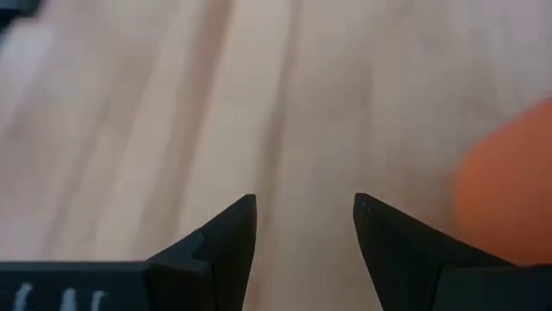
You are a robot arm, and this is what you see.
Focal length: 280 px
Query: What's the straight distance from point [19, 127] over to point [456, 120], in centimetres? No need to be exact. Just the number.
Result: 26
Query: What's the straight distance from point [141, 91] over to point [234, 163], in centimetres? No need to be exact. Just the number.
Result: 8
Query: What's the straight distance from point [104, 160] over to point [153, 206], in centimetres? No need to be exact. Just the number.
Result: 5
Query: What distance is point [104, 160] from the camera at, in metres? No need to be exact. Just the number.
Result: 0.16
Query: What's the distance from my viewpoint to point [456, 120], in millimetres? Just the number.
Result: 139
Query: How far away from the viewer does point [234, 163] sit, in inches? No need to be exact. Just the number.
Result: 6
